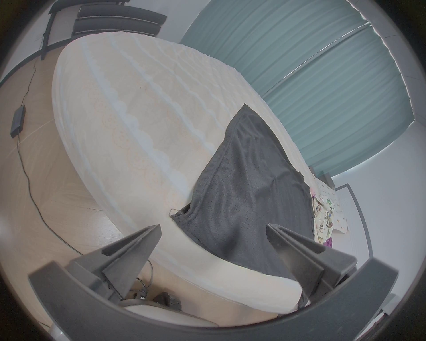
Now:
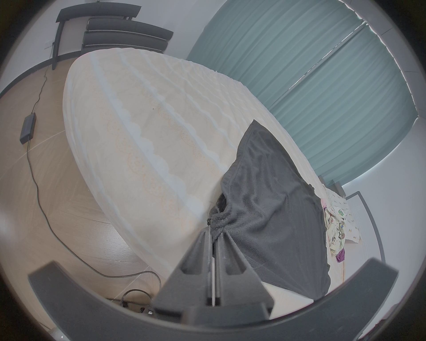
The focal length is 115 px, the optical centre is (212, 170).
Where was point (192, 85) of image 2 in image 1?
[183, 67]
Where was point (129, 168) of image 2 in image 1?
[114, 142]
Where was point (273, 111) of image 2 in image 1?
[266, 99]
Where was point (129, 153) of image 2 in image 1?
[114, 129]
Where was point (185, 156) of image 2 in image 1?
[170, 133]
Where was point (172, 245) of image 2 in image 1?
[155, 219]
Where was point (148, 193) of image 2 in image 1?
[132, 167]
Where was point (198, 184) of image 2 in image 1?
[182, 159]
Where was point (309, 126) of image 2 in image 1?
[301, 116]
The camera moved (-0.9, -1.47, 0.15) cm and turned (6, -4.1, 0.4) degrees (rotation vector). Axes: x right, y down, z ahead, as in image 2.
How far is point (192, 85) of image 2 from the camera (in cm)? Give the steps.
Match in image 1: (183, 67)
Lens distortion: too large to triangulate
Depth ≈ 29.2 cm
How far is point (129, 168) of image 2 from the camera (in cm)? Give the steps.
Match in image 1: (114, 142)
Lens distortion: too large to triangulate
Depth ≈ 10.1 cm
